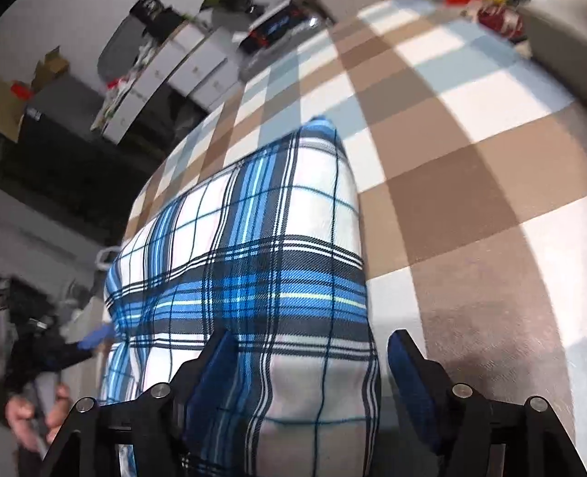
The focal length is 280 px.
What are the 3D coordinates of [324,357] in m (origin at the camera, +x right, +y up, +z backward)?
(0.012, -0.046, -0.102)

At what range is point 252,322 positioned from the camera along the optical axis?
11.3 cm

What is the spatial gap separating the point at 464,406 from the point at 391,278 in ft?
0.272

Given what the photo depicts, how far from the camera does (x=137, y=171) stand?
1.678 m

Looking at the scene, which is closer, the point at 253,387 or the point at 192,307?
the point at 253,387

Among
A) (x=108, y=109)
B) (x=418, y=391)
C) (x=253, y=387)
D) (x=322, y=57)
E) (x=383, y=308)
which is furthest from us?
(x=108, y=109)

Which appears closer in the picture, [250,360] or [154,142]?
[250,360]

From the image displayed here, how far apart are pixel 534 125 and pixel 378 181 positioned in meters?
0.110

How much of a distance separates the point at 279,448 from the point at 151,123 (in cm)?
205.9

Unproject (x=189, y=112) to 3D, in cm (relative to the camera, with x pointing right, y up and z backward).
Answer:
(-64.0, 77.1, -153.2)

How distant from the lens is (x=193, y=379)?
0.250 ft

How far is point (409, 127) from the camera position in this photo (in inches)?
6.86

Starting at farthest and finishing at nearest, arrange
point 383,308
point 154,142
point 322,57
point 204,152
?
point 154,142, point 204,152, point 322,57, point 383,308

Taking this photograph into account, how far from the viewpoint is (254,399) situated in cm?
9.5

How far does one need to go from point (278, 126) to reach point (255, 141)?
34 mm

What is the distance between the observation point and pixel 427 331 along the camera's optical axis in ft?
0.366

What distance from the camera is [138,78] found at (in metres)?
1.184

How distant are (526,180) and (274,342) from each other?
0.145 m

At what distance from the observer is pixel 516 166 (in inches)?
4.46

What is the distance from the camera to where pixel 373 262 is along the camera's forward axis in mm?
147

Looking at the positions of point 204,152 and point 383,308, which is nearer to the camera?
point 383,308

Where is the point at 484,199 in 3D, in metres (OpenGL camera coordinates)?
(0.096, 0.022, -0.119)

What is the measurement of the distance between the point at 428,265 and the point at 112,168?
2052 millimetres
